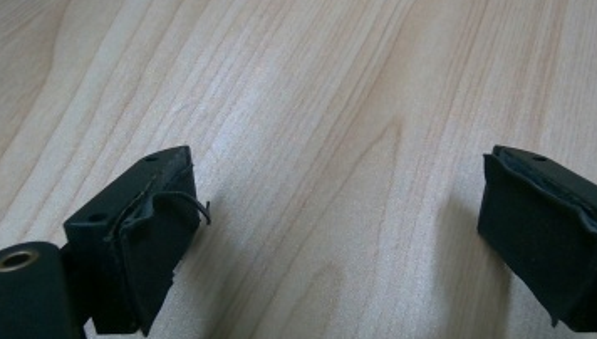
What's the range from the camera to pixel x=272, y=99? Answer: 0.118 m
From where this photo was taken, how far away is pixel x=354, y=54? Answer: 0.125 m
depth of pixel x=450, y=156 Answer: 0.107 m
Depth estimate for pixel x=503, y=113, please. Answer: 0.113 m
camera to pixel x=507, y=180 distance pls Answer: 0.077 m
Depth reading at pixel x=324, y=240? Answer: 0.098 m
